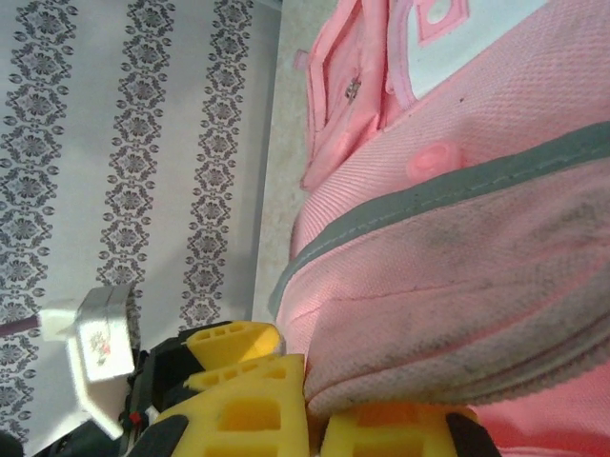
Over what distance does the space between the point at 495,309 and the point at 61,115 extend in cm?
65.1

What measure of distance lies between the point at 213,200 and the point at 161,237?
10.8 centimetres

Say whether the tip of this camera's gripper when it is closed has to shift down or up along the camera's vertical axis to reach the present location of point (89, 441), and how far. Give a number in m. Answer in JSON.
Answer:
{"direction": "down", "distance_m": 0.084}

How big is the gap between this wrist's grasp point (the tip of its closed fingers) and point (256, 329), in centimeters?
17.4

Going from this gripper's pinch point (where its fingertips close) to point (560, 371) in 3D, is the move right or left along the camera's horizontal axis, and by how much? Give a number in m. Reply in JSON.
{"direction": "right", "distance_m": 0.039}

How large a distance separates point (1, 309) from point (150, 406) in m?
0.47

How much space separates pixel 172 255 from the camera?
63.1cm

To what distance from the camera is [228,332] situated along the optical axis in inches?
10.26

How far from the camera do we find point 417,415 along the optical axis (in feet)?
0.21

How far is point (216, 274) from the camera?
669mm

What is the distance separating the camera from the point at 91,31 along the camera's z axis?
0.56m

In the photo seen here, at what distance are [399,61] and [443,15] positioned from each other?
1.15 inches

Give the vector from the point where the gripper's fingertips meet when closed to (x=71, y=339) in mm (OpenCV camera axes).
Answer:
(-119, 19, 94)

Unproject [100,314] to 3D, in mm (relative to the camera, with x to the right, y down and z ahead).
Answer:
(-105, 42, 190)

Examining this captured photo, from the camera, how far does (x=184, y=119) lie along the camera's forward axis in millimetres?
634

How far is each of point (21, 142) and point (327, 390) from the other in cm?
63.1

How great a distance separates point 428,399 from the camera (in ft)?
0.20

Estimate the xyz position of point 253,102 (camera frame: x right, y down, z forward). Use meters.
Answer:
(-0.096, -0.241, 0.692)

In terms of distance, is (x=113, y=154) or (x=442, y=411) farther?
(x=113, y=154)

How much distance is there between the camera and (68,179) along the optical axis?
0.55m

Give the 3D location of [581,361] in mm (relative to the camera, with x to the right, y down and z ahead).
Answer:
(43, 20, 57)

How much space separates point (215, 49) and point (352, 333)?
69.4 cm

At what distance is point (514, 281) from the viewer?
0.211 feet

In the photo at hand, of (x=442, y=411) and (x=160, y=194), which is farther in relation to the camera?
(x=160, y=194)
